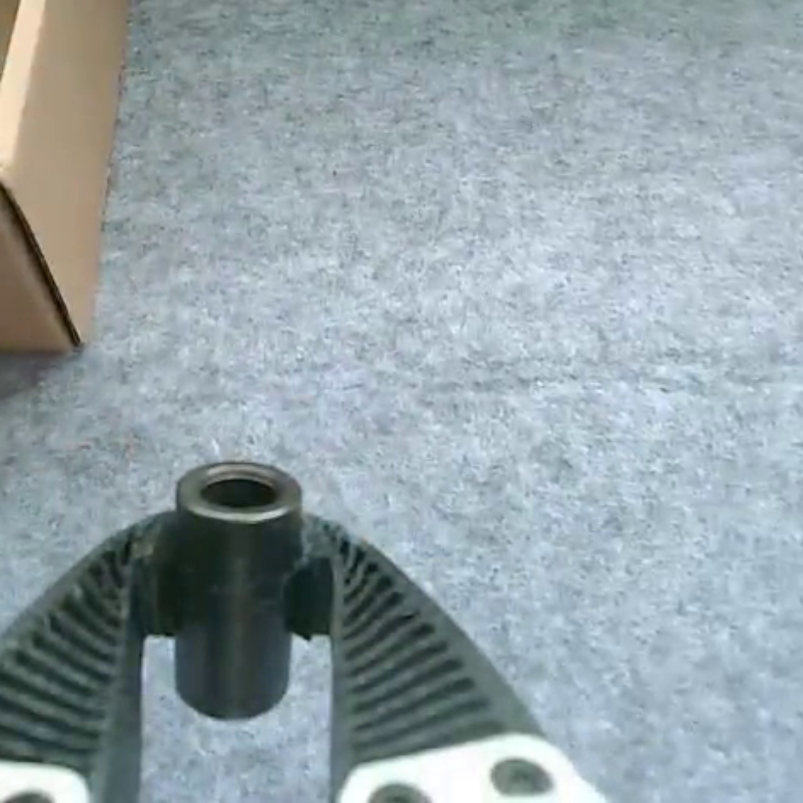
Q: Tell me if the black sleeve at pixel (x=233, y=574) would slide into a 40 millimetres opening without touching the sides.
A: Yes
